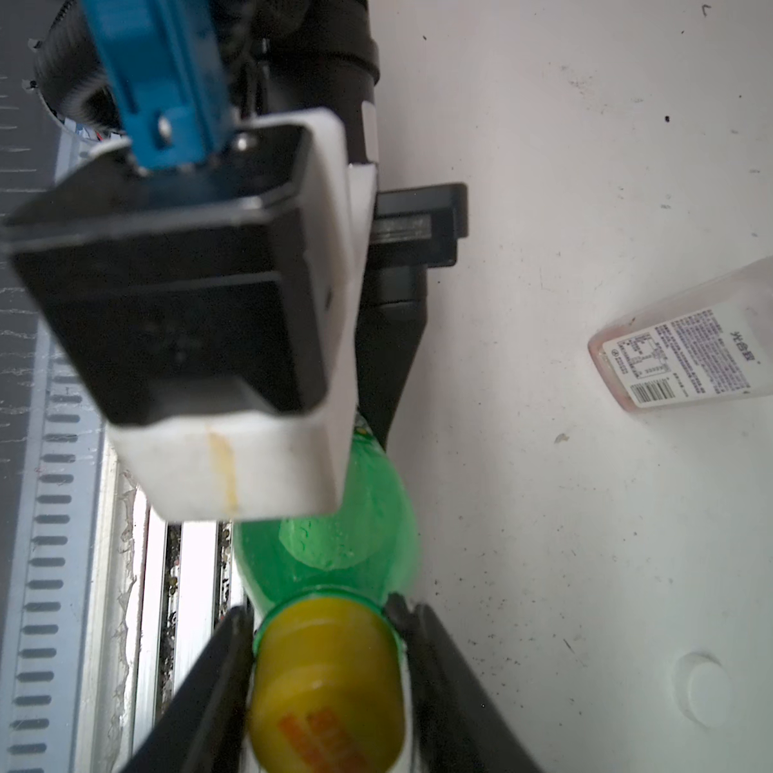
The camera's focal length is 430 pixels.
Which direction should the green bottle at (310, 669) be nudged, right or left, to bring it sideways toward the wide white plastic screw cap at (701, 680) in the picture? Right
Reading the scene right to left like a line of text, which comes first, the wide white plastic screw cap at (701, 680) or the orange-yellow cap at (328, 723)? The wide white plastic screw cap
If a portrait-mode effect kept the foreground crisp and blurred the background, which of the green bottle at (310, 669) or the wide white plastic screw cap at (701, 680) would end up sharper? The green bottle
